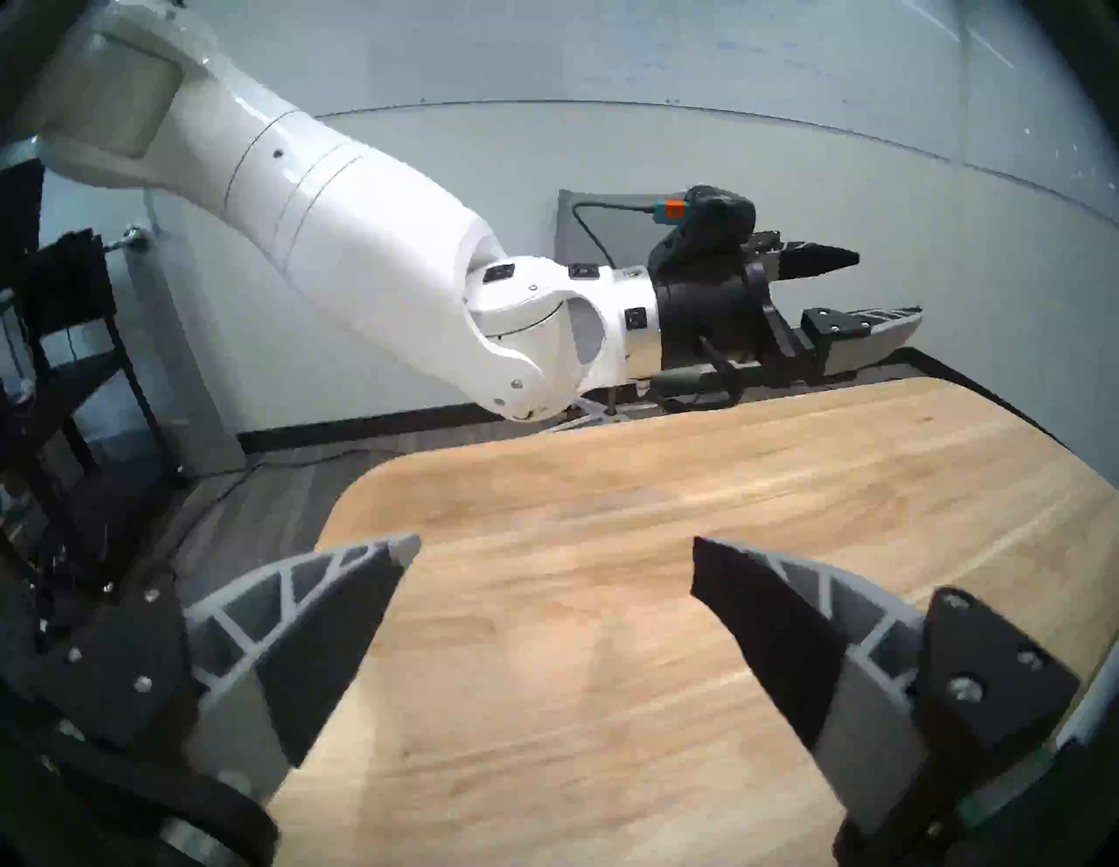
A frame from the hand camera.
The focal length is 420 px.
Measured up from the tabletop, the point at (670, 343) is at 17.9 cm.
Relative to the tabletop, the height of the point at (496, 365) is 17.3 cm.
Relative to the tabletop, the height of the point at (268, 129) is 31.2 cm.
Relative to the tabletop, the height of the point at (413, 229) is 25.1 cm.
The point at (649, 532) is 0.0 cm above the tabletop.
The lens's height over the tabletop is 28.0 cm.
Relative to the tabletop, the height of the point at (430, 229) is 25.0 cm.
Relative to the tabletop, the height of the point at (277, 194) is 27.7 cm.
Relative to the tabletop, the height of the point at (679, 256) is 22.9 cm.
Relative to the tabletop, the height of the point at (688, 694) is 0.0 cm.
